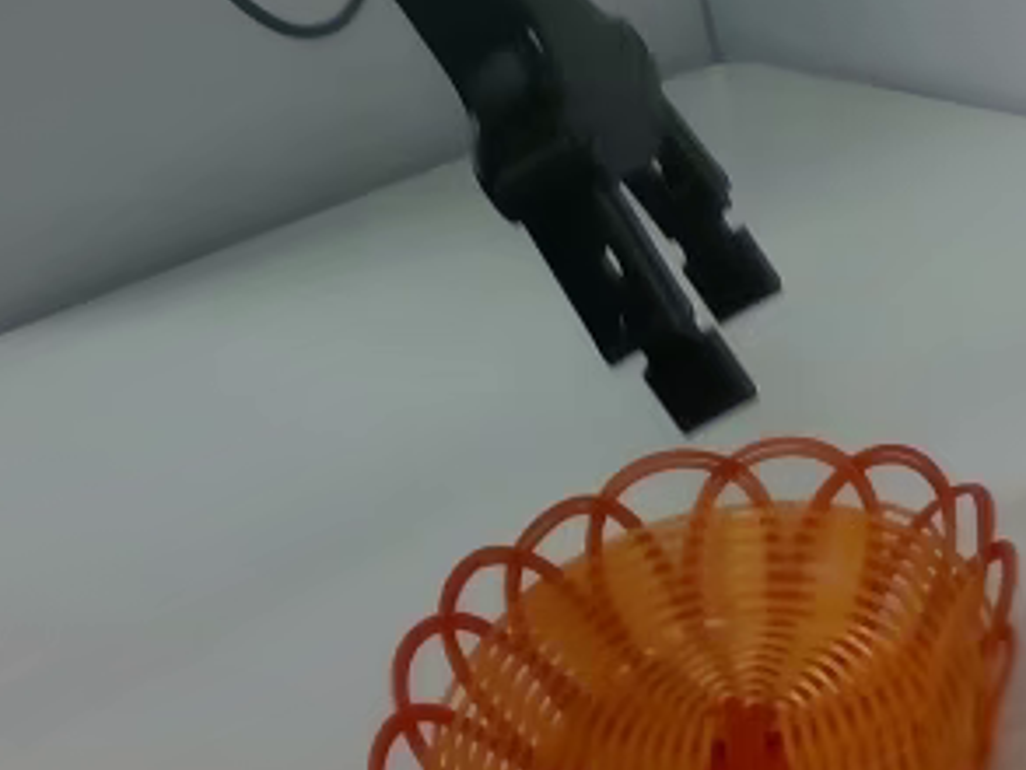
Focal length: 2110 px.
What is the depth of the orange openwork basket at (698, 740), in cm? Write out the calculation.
Real span ~ 12.1 cm
Edge pixels: (397, 708), (999, 708)
Apparent span = 999 - 397 = 602 px
Distance = focal length * real span / apparent span = 2110 * 12.1 / 602 = 42.4 cm
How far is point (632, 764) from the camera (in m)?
0.445
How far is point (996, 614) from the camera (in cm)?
41.8
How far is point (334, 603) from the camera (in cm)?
57.8
